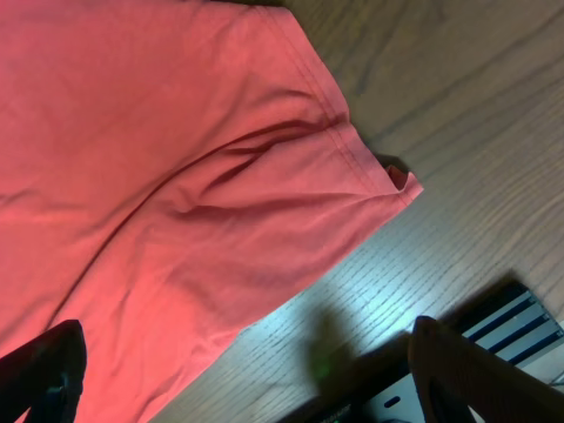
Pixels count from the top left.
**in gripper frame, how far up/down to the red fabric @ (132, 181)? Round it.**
4 centimetres down.

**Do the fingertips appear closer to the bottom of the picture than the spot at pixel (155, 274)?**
Yes.

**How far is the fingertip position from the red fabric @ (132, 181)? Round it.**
About 26 centimetres.

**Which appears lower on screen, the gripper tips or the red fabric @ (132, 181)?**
The gripper tips.

